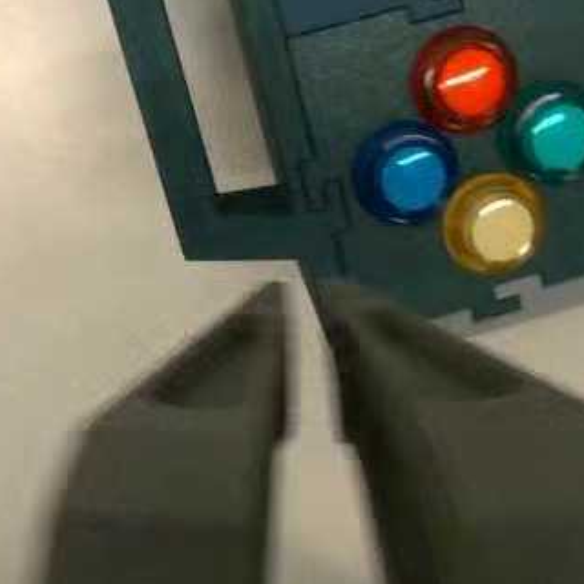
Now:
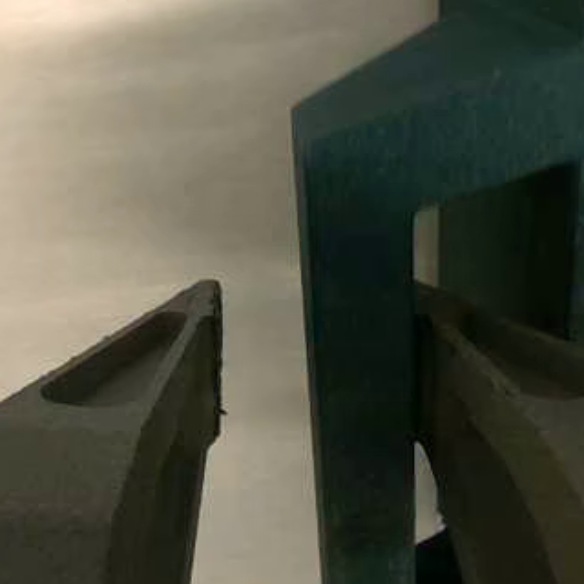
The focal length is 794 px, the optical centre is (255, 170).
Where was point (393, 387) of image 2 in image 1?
moved
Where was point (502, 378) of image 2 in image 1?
on the gripper
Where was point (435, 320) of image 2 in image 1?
on the gripper
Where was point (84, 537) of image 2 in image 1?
on the gripper
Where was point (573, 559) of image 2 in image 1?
on the gripper
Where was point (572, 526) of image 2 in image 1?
on the gripper
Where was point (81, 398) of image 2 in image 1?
on the gripper
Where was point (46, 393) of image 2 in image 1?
on the gripper
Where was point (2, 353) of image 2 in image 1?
out of view
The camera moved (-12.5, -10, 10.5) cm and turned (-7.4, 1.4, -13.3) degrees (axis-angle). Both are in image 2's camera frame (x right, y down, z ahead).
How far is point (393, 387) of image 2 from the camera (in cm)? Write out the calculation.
In image 1: it moved, so can't triangulate
Depth ≈ 11.2 cm
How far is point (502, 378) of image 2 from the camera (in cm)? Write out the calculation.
In image 1: it moves with the camera, so can't triangulate
Depth ≈ 9.2 cm
